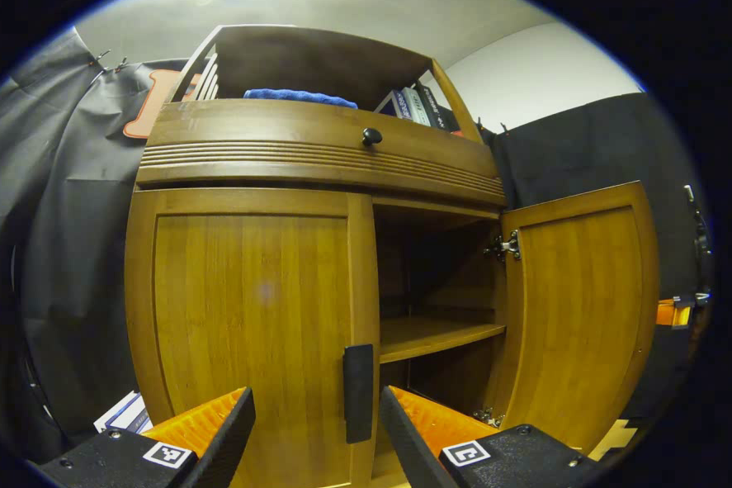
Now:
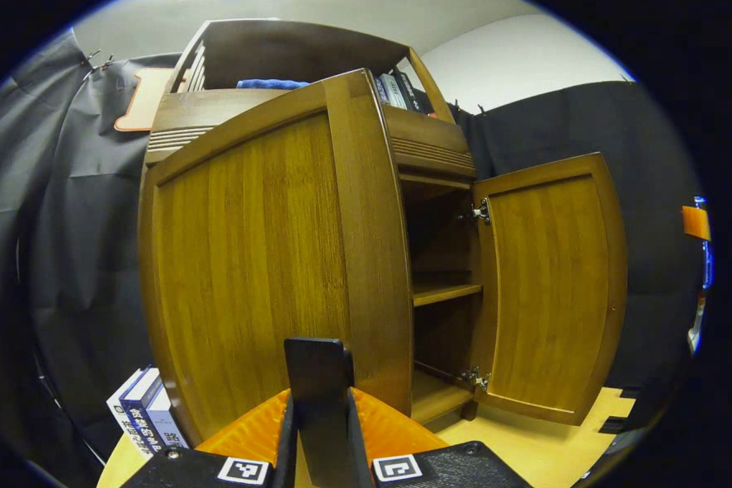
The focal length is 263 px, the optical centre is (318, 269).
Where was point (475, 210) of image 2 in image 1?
[504, 244]
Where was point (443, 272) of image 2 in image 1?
[463, 309]
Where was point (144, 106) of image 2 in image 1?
[151, 112]
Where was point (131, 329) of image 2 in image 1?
[128, 347]
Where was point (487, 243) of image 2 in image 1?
[514, 280]
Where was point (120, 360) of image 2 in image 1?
[115, 376]
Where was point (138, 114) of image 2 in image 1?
[145, 120]
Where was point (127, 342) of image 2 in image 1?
[122, 360]
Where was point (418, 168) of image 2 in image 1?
[443, 196]
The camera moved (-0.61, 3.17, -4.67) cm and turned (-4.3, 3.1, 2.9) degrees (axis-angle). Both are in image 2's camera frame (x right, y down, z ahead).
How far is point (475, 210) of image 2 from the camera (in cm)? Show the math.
Same point in image 1: (504, 244)
Lens distortion: too large to triangulate
Estimated depth ≈ 41.6 cm
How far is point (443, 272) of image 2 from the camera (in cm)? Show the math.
Same point in image 1: (463, 309)
Lens distortion: too large to triangulate
Estimated depth ≈ 54.1 cm
